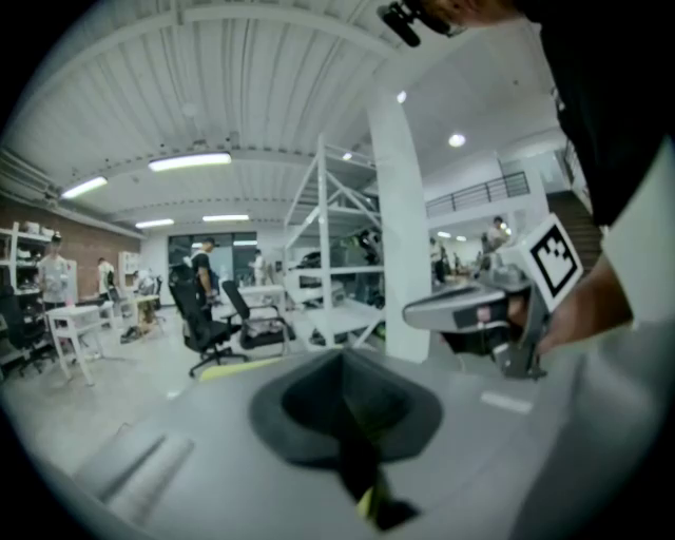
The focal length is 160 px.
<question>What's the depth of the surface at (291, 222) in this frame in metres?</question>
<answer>I'd say 2.62 m.</answer>
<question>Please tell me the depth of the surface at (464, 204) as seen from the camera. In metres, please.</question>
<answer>That's 5.03 m.</answer>
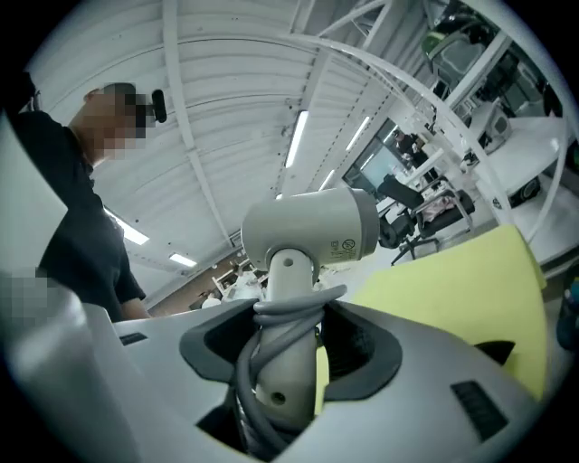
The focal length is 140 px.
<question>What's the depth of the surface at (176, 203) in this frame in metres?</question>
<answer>I'd say 1.99 m.</answer>
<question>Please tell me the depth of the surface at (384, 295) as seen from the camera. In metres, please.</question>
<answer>That's 0.43 m.</answer>
